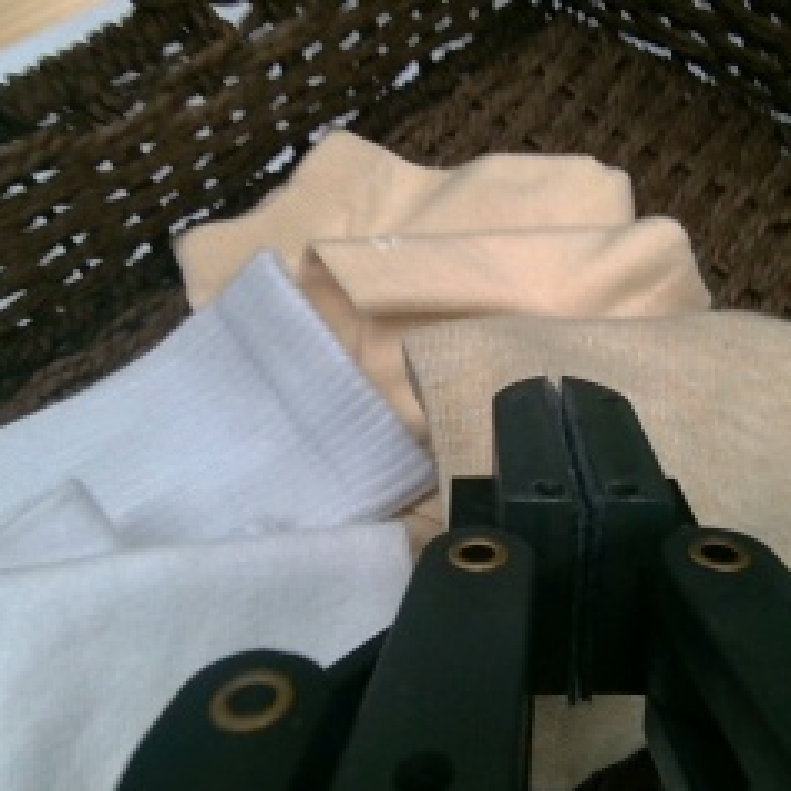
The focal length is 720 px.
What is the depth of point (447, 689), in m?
0.055
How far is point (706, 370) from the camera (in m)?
0.136
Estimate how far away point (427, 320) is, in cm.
16.7
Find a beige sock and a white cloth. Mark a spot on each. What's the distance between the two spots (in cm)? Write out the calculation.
Beige sock: pixel (353, 194), depth ≈ 19.9 cm
White cloth: pixel (237, 440), depth ≈ 16.2 cm
Gap in the image plane ≈ 6.9 cm
Depth gap = 19.9 - 16.2 = 3.7 cm
Straight-line distance = √(gap in the image plane² + depth gap²) = √(6.9² + 3.7²) = 7.8 cm
